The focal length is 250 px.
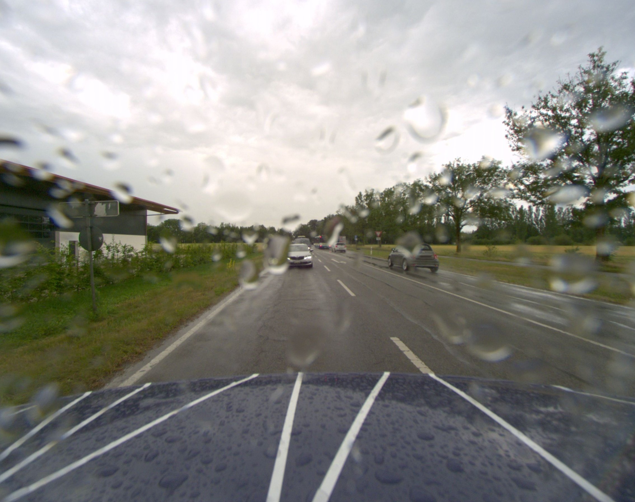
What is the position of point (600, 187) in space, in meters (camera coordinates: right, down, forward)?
(16.94, -3.83, 16.45)

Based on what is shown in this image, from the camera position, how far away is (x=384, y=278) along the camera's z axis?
11196mm

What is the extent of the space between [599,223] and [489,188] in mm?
13175

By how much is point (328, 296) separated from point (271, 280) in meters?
4.10

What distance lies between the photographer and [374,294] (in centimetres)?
776

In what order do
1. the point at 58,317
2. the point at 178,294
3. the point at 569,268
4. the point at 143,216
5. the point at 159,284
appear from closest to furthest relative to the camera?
the point at 58,317
the point at 178,294
the point at 159,284
the point at 569,268
the point at 143,216

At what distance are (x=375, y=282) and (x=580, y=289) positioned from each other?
23.3 feet

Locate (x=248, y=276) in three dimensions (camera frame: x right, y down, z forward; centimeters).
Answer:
(-320, 118, 1150)

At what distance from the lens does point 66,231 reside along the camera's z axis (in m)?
24.2

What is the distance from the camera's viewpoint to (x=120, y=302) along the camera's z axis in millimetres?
7958

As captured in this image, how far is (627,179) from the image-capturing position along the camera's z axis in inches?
626

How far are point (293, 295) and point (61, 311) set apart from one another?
6404 mm

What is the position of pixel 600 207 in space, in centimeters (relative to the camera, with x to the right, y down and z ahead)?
(1693, -266, 1648)

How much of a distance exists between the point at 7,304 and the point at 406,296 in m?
10.4

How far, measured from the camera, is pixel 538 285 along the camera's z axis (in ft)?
34.8

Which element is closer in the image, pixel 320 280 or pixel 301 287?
pixel 301 287

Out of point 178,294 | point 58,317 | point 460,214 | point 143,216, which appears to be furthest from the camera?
point 143,216

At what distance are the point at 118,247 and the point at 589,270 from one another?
24.7 meters

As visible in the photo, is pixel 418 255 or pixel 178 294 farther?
pixel 418 255

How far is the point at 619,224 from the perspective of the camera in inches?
630

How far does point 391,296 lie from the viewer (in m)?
7.47

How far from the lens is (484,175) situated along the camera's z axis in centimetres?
3025

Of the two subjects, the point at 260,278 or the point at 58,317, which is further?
the point at 260,278
